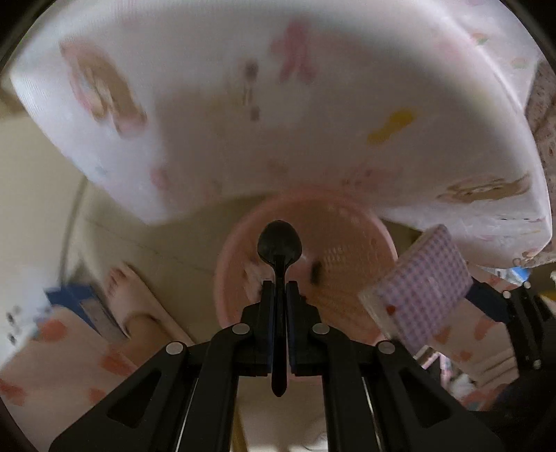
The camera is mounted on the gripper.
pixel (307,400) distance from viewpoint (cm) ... 45
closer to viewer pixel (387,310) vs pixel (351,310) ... pixel (387,310)
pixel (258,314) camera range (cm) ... 9
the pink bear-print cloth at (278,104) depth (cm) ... 9
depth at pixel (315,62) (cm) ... 6
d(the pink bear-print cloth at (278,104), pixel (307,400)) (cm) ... 64
